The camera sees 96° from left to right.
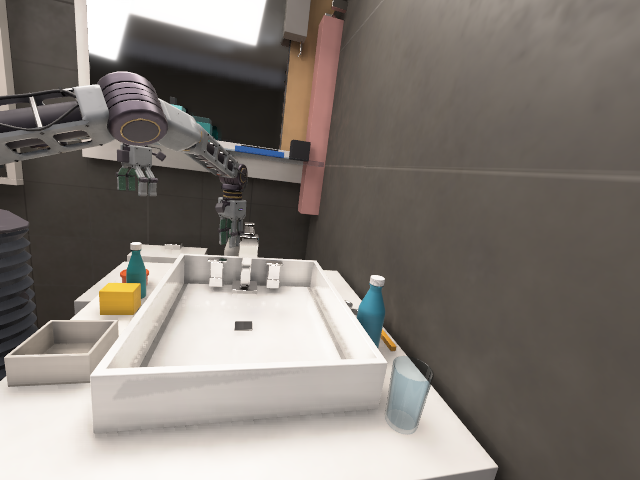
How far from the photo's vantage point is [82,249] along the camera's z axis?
1715 mm

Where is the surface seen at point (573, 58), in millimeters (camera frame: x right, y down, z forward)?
(362, -259, 414)

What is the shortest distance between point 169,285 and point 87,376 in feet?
0.92

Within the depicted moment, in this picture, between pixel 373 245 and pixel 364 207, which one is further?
pixel 364 207

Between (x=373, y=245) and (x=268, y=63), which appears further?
(x=268, y=63)

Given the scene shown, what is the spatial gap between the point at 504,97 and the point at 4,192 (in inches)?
89.79

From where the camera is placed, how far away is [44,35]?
1439 mm

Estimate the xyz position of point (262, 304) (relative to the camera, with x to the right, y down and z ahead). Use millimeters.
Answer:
(-173, 194, 872)

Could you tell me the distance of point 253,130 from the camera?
170.4cm

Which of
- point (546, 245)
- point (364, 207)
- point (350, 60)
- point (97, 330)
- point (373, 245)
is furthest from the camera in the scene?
point (350, 60)

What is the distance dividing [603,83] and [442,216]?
33.6 cm

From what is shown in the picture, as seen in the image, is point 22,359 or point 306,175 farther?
point 306,175

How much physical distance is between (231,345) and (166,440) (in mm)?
237

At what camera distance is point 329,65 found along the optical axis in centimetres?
157.5

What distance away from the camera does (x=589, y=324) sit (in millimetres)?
373

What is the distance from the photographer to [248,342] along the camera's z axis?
679 mm

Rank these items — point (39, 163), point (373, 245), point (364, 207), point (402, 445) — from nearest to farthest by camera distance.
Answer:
point (402, 445) < point (373, 245) < point (364, 207) < point (39, 163)

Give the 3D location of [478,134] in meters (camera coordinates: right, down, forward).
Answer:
(0.315, -0.210, 0.577)

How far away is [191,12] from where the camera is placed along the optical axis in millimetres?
1495

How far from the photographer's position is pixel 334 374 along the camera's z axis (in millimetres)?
500

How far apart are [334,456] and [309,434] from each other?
0.169 ft

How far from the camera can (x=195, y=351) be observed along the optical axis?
2.043 feet

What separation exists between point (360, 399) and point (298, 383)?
0.416ft
